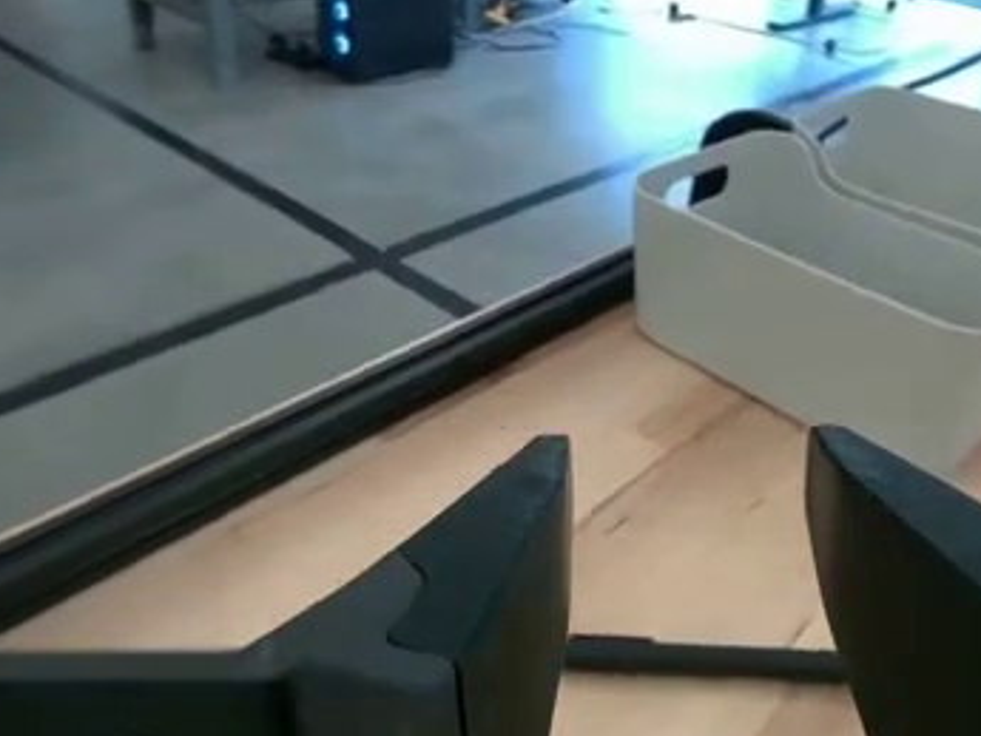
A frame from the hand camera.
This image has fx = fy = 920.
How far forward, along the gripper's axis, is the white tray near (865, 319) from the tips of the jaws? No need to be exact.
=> 26 centimetres
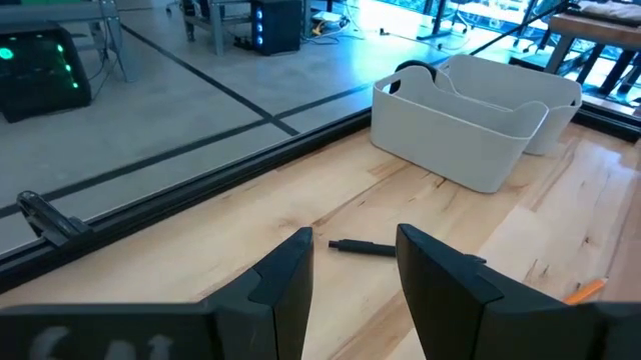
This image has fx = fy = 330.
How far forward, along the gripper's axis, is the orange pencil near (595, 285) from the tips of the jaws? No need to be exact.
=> 14 centimetres
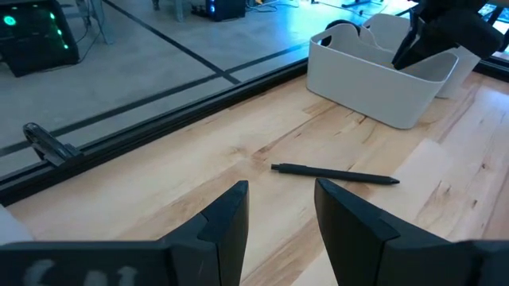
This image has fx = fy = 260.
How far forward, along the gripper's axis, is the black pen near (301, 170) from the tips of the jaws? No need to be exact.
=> 17 centimetres
